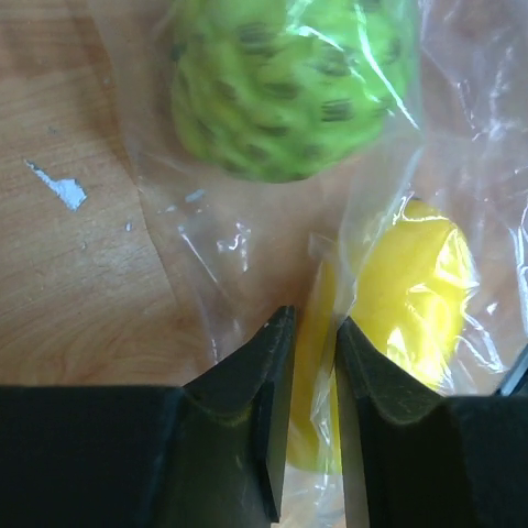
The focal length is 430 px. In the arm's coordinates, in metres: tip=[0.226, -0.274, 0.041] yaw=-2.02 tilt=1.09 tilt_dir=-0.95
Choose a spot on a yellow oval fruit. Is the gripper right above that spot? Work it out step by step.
Yellow oval fruit: at (414, 281)
Going straight down, the gripper lands at: (312, 321)
Error right in the picture ~ 0.025 m
Error up in the picture ~ 0.015 m
Picture right, in the arm's axes = (cos(yaw), sin(yaw)) = (cos(-2.02), sin(-2.02)) = (-0.434, -0.901)
Picture up, in the arm's axes = (-sin(yaw), cos(yaw)) = (0.901, -0.434)
Move = error right * picture right + error up * picture up = 0.025 * (-0.434, -0.901) + 0.015 * (0.901, -0.434) = (0.003, -0.029) m
Target = tip + move = (0.226, -0.274) + (0.003, -0.029) = (0.229, -0.303) m
Length of the move = sqrt(0.003**2 + (-0.029)**2) = 0.029 m
Lined up (within 0.02 m)? 0.029 >= 0.02, so no
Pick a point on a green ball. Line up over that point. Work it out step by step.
Green ball: at (287, 85)
Going straight down, the gripper lands at: (312, 321)
Error right in the picture ~ -0.034 m
Error up in the picture ~ 0.065 m
Picture right, in the arm's axes = (cos(yaw), sin(yaw)) = (cos(-2.02), sin(-2.02)) = (-0.434, -0.901)
Picture up, in the arm's axes = (-sin(yaw), cos(yaw)) = (0.901, -0.434)
Move = error right * picture right + error up * picture up = -0.034 * (-0.434, -0.901) + 0.065 * (0.901, -0.434) = (0.073, 0.002) m
Target = tip + move = (0.226, -0.274) + (0.073, 0.002) = (0.299, -0.272) m
Length of the move = sqrt(0.073**2 + 0.002**2) = 0.073 m
Lined up before moving (within 0.02 m)? 0.073 >= 0.02, so no
